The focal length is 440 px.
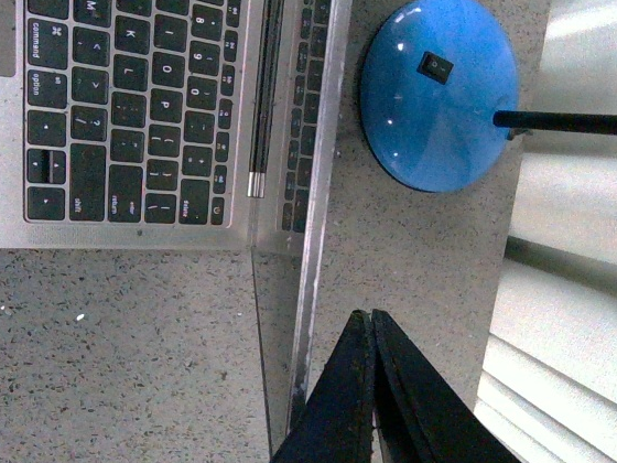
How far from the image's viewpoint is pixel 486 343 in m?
0.402

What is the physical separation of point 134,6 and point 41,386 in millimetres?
215

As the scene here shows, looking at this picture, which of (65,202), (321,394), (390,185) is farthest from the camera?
(390,185)

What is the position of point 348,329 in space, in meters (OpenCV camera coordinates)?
(0.008, 0.019, 0.087)

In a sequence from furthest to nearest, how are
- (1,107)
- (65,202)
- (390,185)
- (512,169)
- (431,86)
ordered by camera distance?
1. (512,169)
2. (390,185)
3. (431,86)
4. (65,202)
5. (1,107)

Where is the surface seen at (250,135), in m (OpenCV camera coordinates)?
(-0.035, -0.058, 0.265)

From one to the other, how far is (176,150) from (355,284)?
159 mm

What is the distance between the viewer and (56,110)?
223 mm

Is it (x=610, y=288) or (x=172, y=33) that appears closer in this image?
(x=172, y=33)

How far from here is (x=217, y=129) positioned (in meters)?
0.257

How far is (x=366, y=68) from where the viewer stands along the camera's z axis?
289 millimetres

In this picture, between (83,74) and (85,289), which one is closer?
(83,74)

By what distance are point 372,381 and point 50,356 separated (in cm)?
24.1

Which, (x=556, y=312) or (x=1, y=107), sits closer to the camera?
(x=1, y=107)

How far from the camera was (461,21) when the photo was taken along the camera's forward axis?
29.7 centimetres

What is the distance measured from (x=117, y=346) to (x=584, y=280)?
34.7 cm

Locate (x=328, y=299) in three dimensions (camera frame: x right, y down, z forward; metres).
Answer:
(0.015, 0.049, 0.320)

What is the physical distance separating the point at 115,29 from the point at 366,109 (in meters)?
0.156

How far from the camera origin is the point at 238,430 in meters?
0.312

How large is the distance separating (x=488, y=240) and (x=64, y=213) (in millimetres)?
319

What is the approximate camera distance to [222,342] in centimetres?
29.3

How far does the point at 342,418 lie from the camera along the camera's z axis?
6.6 centimetres

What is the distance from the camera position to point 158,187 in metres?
0.250
